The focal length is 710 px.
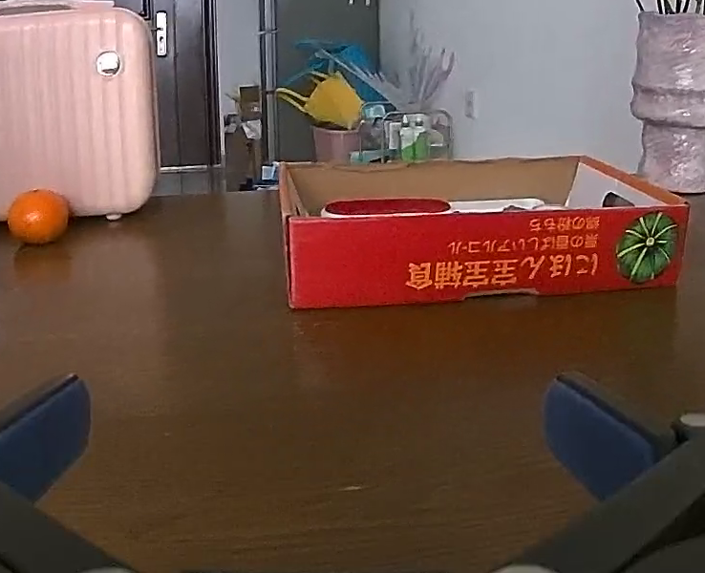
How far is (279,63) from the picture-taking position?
10.636 feet

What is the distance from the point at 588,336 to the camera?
1.559 ft

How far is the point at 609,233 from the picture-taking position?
0.531 meters

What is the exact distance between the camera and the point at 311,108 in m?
3.014

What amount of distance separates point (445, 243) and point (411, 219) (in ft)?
0.106

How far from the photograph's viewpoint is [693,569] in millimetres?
62

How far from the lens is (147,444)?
0.352m

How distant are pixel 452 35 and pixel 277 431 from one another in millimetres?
2217

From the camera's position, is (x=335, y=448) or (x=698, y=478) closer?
(x=698, y=478)

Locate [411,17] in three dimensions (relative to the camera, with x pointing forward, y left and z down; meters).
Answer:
(2.774, -0.248, -1.094)

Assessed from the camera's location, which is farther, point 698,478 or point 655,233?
point 655,233

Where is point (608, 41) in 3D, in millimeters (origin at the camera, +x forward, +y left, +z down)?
(1407, -558, -515)

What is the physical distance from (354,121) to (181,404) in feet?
8.282

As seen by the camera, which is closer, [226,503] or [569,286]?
[226,503]

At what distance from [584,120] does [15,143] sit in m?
1.258

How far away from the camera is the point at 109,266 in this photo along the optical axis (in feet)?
2.035

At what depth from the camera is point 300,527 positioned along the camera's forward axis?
0.969ft
